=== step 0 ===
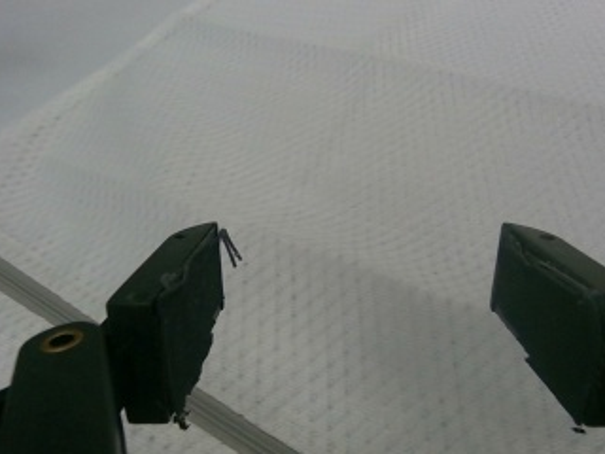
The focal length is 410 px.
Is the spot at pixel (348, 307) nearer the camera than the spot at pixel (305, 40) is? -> yes
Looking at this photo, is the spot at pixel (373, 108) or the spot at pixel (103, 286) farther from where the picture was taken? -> It would be the spot at pixel (373, 108).
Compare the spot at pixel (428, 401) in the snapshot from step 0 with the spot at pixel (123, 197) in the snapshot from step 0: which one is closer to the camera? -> Should be the spot at pixel (428, 401) in the snapshot from step 0.
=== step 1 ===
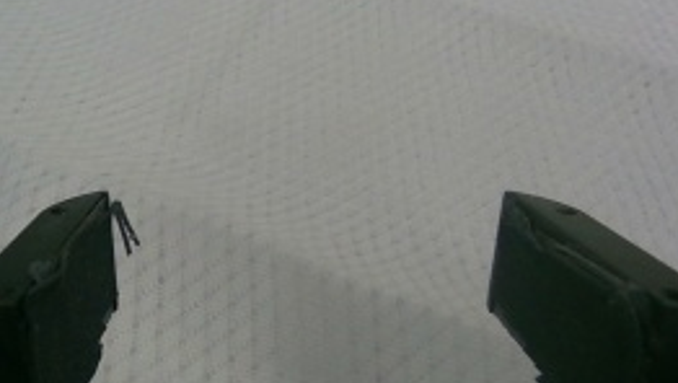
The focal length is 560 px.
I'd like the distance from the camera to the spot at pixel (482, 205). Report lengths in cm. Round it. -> Somewhere near 20 cm.
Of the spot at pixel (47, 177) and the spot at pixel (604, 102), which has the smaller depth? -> The spot at pixel (47, 177) is nearer the lens.
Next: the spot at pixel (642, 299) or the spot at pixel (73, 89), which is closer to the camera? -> the spot at pixel (642, 299)
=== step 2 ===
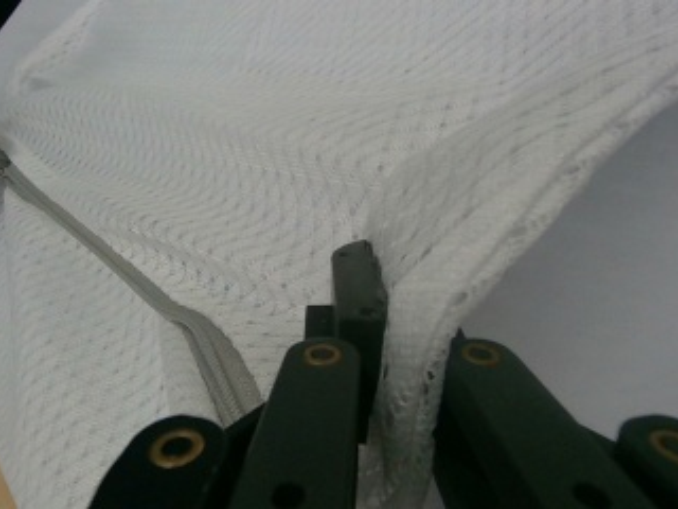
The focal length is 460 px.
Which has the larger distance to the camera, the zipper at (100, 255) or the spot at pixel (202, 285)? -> The zipper at (100, 255), it's more distant.
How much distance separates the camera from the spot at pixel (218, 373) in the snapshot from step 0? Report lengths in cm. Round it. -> Close to 16 cm.
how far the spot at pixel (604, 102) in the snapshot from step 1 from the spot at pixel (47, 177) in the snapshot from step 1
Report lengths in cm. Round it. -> They're about 21 cm apart.
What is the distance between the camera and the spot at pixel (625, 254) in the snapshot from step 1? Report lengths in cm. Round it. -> The camera is 8 cm from the spot at pixel (625, 254) in the snapshot from step 1.
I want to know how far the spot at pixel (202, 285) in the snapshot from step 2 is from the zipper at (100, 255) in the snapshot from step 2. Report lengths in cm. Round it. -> About 7 cm apart.
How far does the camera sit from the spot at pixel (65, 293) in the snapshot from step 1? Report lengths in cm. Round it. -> Somewhere near 7 cm.
